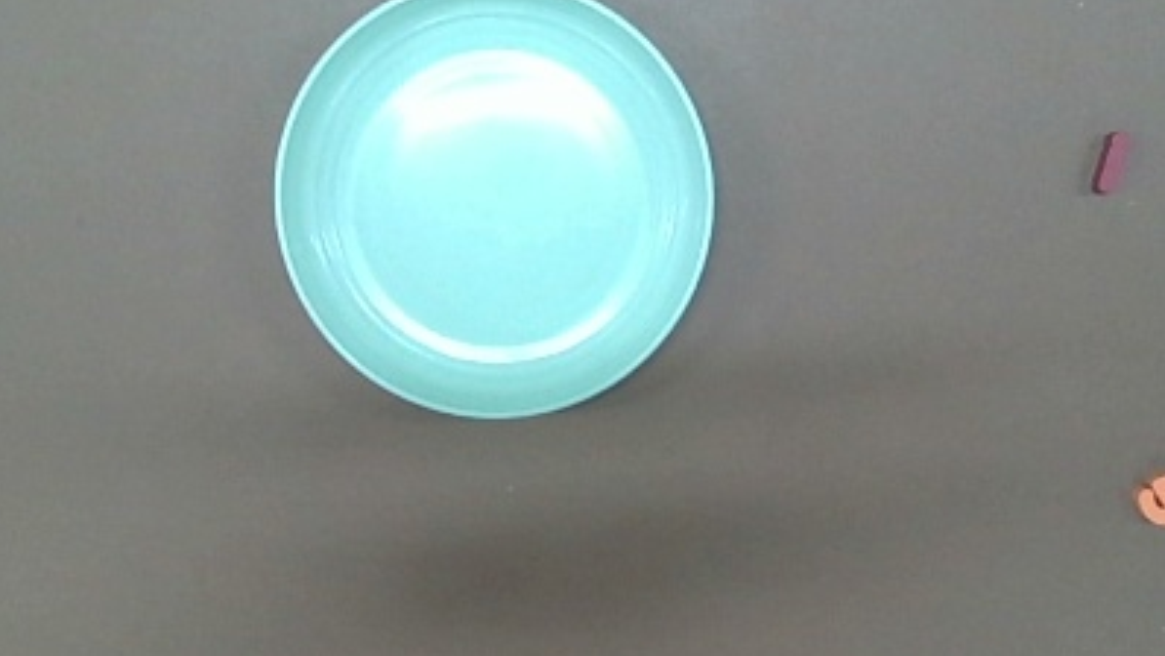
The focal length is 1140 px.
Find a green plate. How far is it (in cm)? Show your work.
Pixel: (496, 177)
Opposite edges: (276, 197), (712, 197)
Apparent span = 712 - 276 = 436 px
Physical span: about 19.6 cm
Depth = focal length * physical span / apparent span = 1140 * 19.6 / 436 = 51.2 cm
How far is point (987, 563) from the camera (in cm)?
56.3
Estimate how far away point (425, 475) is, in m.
0.560
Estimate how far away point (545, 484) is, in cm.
55.9
